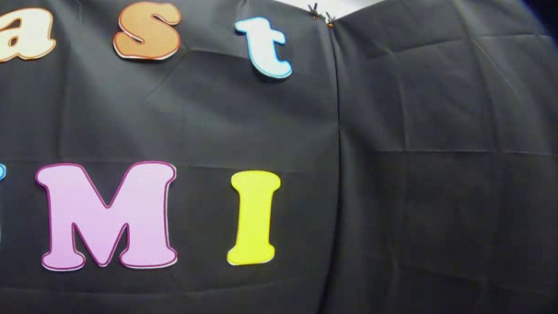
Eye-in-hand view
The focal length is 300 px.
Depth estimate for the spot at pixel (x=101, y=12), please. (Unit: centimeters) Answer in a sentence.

From where the picture was taken, the spot at pixel (x=101, y=12) is about 68.5cm away.

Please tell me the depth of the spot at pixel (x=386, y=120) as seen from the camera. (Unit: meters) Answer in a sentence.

The depth of the spot at pixel (x=386, y=120) is 1.060m.

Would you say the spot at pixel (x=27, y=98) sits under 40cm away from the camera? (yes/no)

no

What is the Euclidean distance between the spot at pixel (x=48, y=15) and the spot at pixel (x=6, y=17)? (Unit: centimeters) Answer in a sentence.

The straight-line distance between the spot at pixel (x=48, y=15) and the spot at pixel (x=6, y=17) is 13.6cm.

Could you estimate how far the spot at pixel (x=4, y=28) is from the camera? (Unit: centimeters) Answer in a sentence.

Looking through the camera, the spot at pixel (x=4, y=28) is about 52.1cm away.

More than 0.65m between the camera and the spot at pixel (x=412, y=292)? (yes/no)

yes

